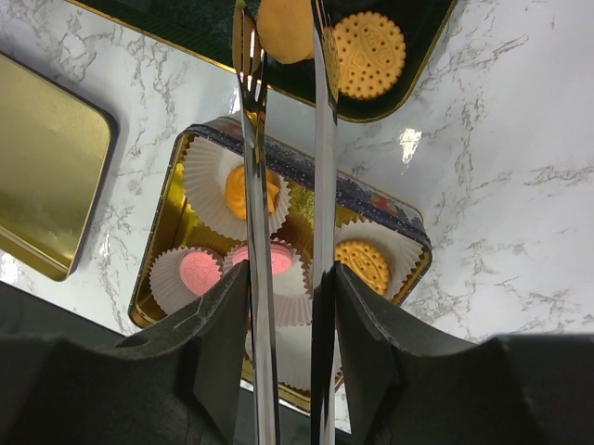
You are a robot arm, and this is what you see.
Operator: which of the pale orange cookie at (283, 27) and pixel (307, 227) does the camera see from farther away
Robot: pixel (307, 227)
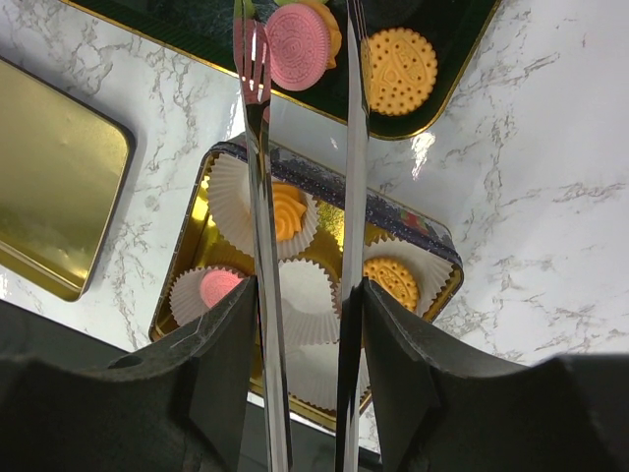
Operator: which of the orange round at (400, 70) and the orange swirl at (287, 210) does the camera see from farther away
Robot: orange swirl
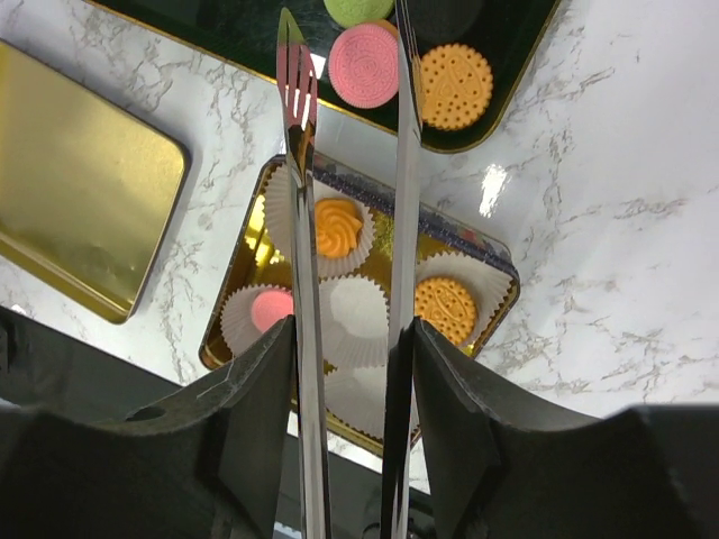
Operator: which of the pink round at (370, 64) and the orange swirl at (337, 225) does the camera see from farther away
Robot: orange swirl
